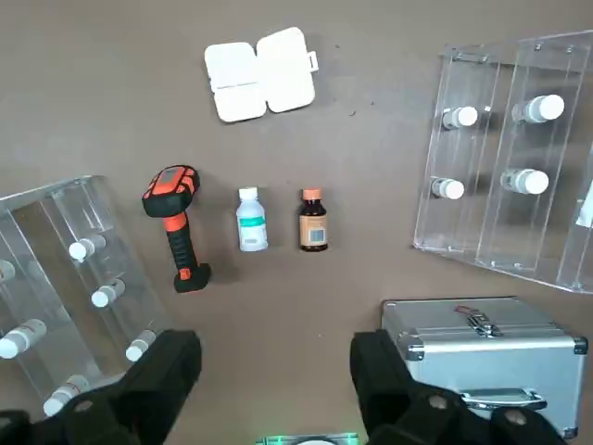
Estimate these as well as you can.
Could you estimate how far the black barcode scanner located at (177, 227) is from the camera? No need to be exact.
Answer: About 0.49 metres.
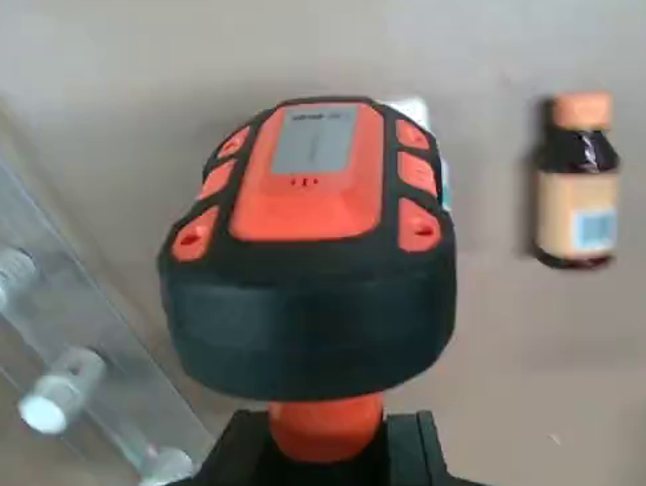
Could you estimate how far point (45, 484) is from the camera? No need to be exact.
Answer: About 0.42 metres.
